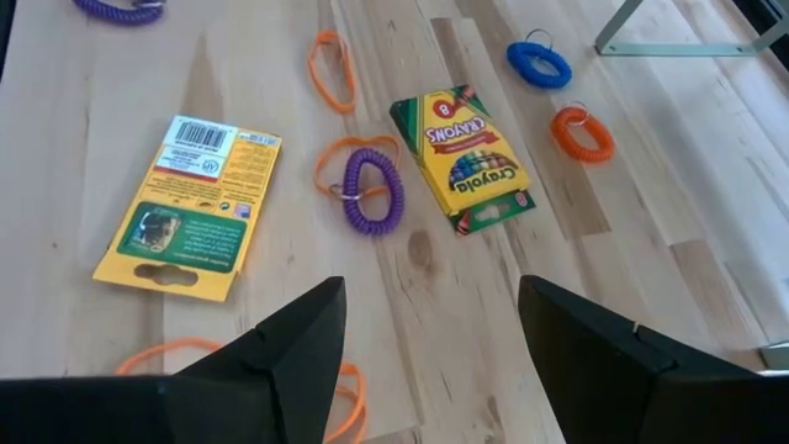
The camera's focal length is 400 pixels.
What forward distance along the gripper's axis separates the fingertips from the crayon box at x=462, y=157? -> 193mm
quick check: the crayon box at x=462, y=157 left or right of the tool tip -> right
